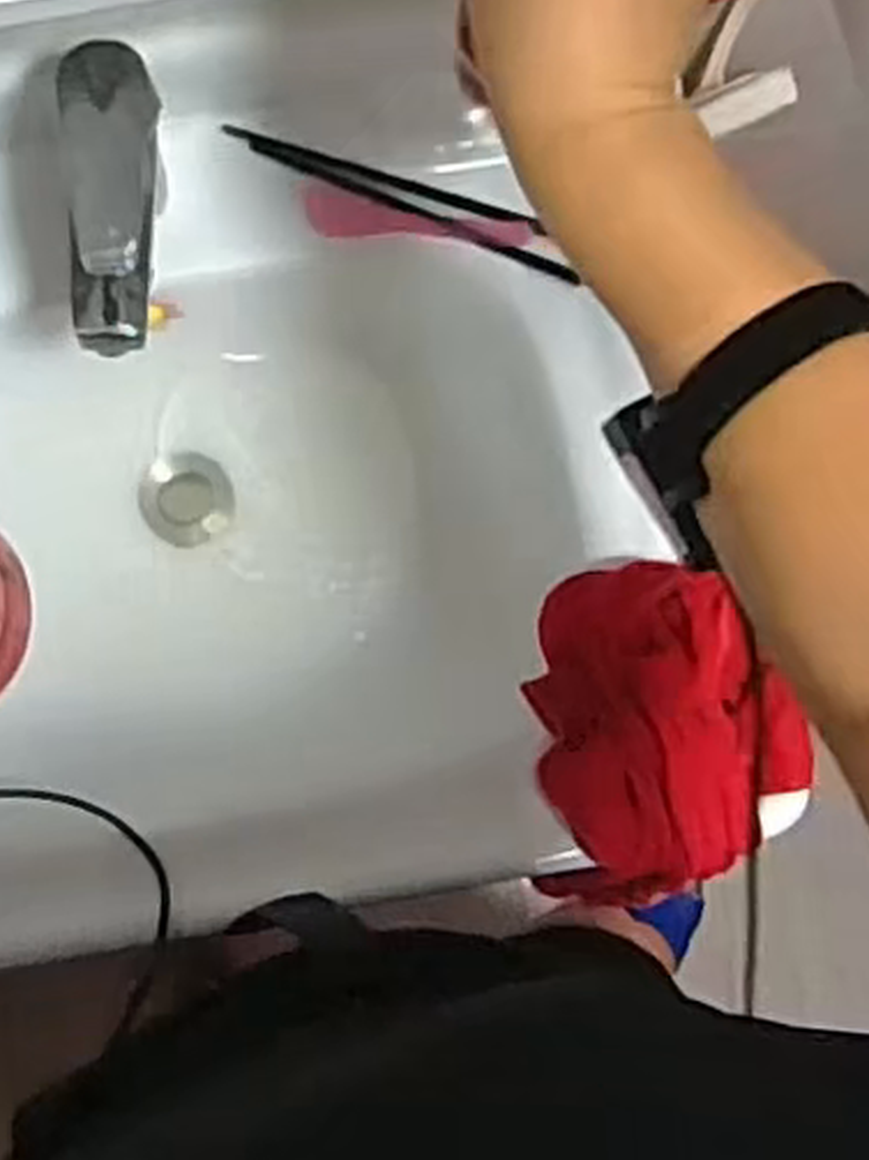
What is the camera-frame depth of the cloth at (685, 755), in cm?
68.6
